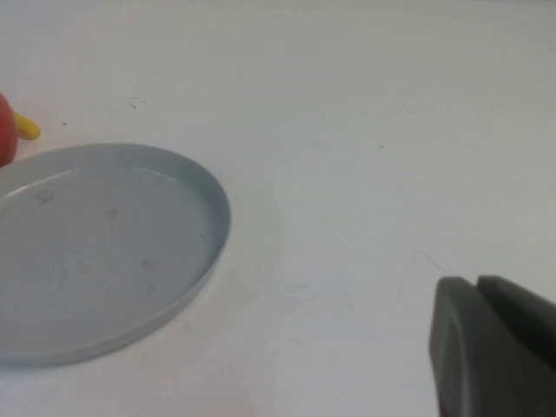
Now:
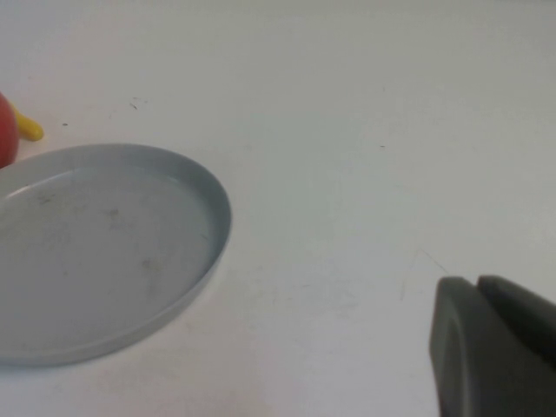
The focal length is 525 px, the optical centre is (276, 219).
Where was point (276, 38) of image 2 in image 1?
[275, 38]
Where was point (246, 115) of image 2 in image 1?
[244, 115]
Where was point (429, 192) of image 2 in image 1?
[427, 193]
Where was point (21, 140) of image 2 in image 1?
[19, 139]
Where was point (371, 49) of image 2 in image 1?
[369, 50]
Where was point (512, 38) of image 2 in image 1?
[509, 39]
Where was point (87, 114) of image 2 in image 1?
[85, 113]
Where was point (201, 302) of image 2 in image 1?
[200, 302]
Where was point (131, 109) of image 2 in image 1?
[129, 108]
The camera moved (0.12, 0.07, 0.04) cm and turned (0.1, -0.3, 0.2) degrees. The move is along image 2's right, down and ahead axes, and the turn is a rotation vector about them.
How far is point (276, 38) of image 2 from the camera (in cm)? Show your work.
In image 1: (275, 38)
Lens distortion: small
Corrected for the turn = (275, 38) rotated by (-0.1, 0.3, -0.2) degrees = (277, 39)
Shift in x = 277 - 276 = 1 px, too small to triangulate
Depth ≈ 61.3 cm
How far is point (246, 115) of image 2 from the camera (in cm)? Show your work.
In image 1: (244, 115)
Lens distortion: small
Corrected for the turn = (244, 115) rotated by (-0.1, 0.3, -0.2) degrees = (246, 116)
Shift in y = 116 - 115 = 1 px, too small to triangulate
Depth ≈ 47.5 cm
